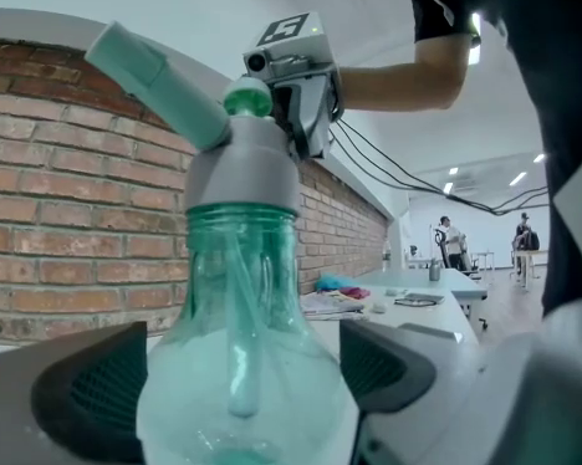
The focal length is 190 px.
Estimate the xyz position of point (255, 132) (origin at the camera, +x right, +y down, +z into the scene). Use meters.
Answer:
(-0.017, -0.052, 0.089)

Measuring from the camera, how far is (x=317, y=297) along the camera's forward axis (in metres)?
0.68

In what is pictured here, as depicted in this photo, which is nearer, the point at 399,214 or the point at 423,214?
the point at 399,214

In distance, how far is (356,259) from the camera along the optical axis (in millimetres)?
1501

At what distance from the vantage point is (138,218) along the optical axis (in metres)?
0.33

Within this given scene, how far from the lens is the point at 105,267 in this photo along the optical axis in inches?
10.20

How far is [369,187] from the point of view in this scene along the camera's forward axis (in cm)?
146.2

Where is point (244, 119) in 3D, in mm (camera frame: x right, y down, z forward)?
(-23, -61, 89)

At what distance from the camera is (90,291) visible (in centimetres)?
22.8

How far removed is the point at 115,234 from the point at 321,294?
70.4 cm

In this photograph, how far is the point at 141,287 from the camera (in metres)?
0.32

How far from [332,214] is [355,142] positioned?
1.776 ft

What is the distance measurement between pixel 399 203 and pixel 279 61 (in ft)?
10.32

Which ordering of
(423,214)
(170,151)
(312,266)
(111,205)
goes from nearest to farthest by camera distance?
(111,205), (170,151), (312,266), (423,214)

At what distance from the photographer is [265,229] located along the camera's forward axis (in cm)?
8.7

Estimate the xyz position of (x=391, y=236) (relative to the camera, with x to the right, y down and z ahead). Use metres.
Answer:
(1.445, 0.061, 2.651)

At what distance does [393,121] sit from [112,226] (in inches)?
110.75

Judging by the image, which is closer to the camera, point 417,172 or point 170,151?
point 170,151

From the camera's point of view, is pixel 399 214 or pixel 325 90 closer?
pixel 325 90

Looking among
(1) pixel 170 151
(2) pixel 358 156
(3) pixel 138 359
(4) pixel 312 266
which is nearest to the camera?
(3) pixel 138 359

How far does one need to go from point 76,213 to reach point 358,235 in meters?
1.70

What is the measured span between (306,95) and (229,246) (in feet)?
0.42

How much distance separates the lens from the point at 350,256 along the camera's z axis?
1380 millimetres
